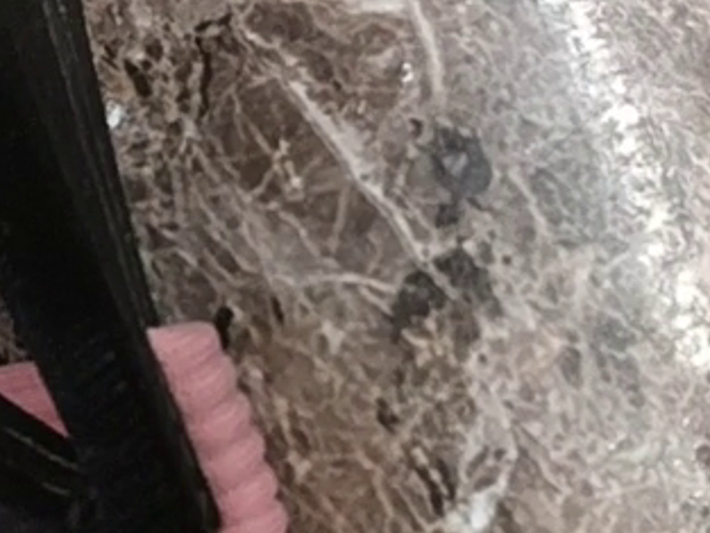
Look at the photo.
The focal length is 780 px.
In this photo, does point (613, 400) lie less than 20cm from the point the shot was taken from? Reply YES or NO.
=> YES
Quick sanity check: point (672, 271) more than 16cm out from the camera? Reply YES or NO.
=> NO
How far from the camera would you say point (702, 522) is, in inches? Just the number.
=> 3.6
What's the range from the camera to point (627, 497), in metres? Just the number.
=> 0.094
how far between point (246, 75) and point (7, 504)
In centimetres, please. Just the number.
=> 6.4
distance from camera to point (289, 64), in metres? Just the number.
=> 0.105
